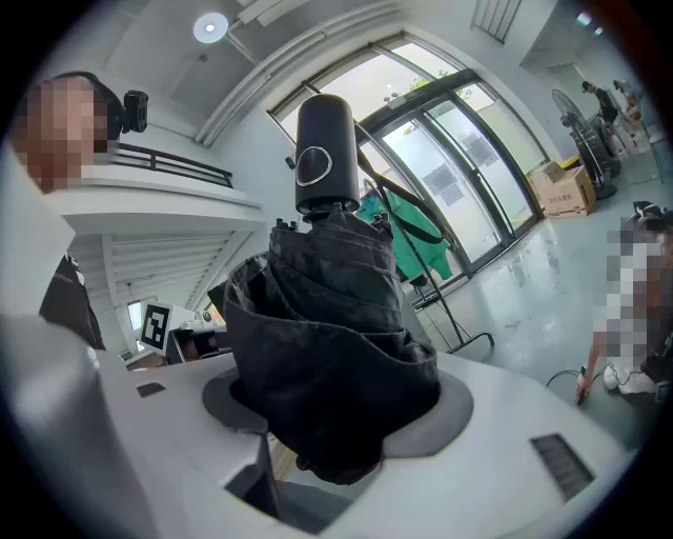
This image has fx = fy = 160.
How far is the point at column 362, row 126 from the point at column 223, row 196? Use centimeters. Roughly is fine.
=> 224 centimeters
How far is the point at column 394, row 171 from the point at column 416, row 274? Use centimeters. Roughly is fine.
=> 175 centimeters
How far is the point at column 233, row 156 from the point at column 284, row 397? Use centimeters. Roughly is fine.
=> 373 centimeters
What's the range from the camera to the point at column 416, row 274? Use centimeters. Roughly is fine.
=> 102 centimeters
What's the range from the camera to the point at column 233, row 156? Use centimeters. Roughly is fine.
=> 237 centimeters
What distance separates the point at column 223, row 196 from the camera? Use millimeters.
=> 1705 millimeters
